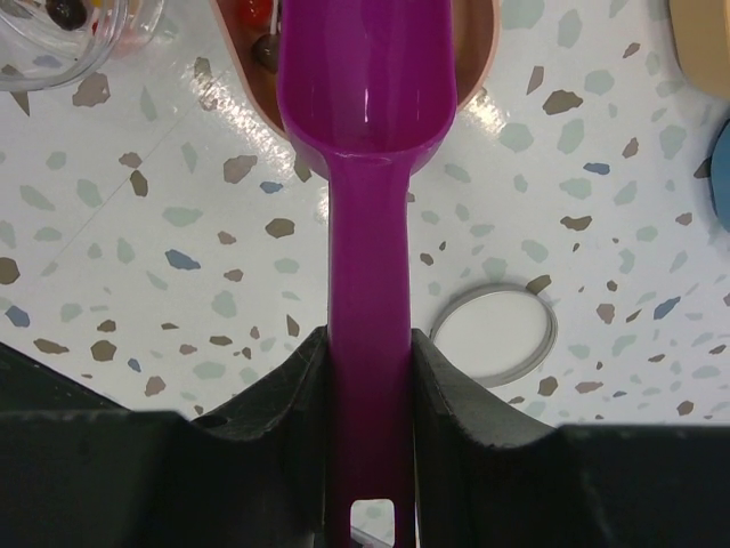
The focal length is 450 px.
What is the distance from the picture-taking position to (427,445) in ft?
0.277

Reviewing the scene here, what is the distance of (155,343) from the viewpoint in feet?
0.937

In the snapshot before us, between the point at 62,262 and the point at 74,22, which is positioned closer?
the point at 74,22

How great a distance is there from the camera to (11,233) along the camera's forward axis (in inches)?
9.35

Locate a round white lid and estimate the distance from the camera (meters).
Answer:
(494, 333), 0.309 meters

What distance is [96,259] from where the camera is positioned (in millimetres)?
251

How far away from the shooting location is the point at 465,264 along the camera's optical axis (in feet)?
0.909

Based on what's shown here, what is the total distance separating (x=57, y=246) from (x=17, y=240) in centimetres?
2.0

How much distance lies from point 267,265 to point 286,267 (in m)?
0.011

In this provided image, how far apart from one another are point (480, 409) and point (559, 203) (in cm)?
21.2

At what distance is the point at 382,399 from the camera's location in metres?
0.114

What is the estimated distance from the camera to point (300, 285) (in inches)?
10.77

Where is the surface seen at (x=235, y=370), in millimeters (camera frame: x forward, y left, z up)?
(305, 94, -61)

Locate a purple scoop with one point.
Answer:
(367, 91)

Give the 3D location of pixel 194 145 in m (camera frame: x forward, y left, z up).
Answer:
(0.223, 0.090, 0.068)

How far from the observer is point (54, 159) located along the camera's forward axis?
0.720 ft

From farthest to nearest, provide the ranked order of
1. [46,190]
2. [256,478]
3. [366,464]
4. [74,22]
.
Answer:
[46,190] → [74,22] → [366,464] → [256,478]

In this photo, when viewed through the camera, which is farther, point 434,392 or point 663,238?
point 663,238

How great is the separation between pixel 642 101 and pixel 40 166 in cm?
31.0
